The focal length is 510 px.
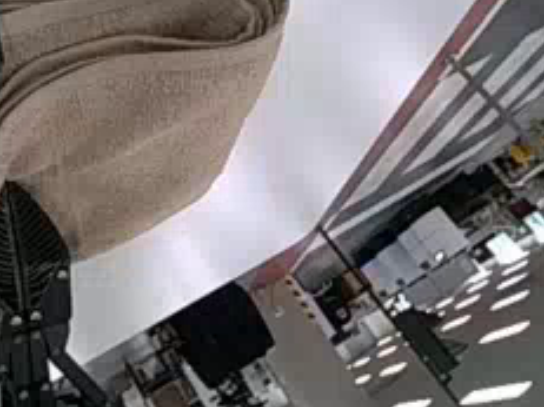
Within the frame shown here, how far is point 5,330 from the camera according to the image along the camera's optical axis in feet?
0.796

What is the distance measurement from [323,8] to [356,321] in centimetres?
895.3

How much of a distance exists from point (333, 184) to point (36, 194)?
0.539 meters

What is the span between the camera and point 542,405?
5390 millimetres

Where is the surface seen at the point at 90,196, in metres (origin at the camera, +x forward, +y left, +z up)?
(0.286, 0.106, 0.004)

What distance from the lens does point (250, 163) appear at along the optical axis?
489 millimetres

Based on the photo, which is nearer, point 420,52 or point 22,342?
point 22,342

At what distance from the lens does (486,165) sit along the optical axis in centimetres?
872.5

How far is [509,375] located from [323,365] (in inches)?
84.61

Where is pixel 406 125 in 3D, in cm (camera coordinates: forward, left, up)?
(413.5, -102.4, 60.9)

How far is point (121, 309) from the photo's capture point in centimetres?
65.1

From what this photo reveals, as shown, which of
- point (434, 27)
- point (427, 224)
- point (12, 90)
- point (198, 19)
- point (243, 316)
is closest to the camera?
point (12, 90)

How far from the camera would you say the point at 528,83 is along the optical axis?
5.549m

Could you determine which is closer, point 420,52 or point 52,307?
point 52,307

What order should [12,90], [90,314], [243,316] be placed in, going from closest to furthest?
1. [12,90]
2. [90,314]
3. [243,316]

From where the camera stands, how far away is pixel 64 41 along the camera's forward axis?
201 millimetres

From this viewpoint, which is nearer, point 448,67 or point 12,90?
point 12,90

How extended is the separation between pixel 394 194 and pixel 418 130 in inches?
82.24

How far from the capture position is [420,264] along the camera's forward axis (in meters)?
8.734

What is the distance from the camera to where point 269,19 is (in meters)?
0.242

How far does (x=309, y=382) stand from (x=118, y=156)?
259.22 inches

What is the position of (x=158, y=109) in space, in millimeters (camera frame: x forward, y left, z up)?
(243, 55, 46)

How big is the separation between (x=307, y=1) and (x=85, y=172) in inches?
6.75
